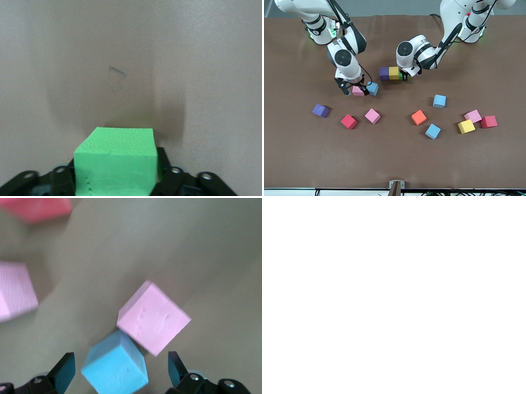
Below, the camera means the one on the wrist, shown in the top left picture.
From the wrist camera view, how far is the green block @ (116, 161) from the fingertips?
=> Approximately 2.4 inches.
